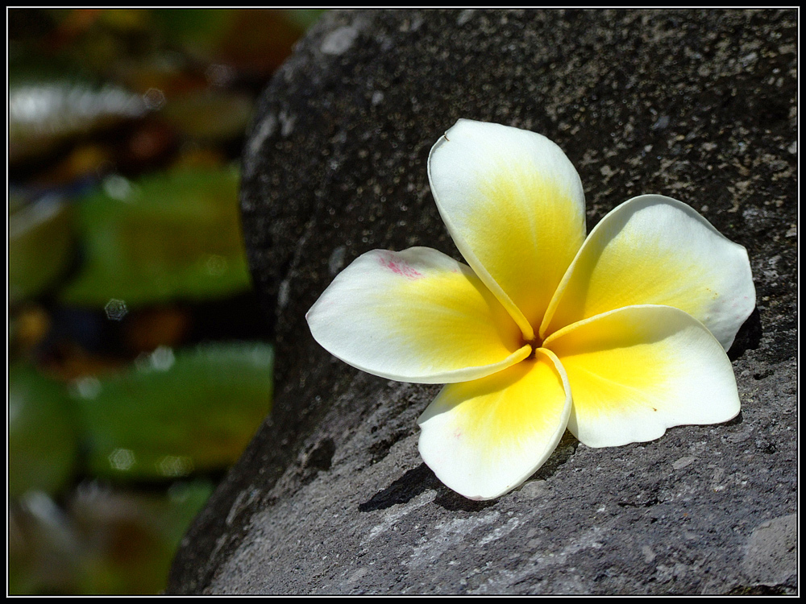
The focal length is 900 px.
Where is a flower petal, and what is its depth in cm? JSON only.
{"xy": [415, 320], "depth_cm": 16.6}
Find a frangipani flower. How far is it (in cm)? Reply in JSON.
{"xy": [542, 313], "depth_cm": 17.4}
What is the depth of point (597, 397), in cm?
16.3
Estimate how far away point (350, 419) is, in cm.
20.2
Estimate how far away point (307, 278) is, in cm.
23.7
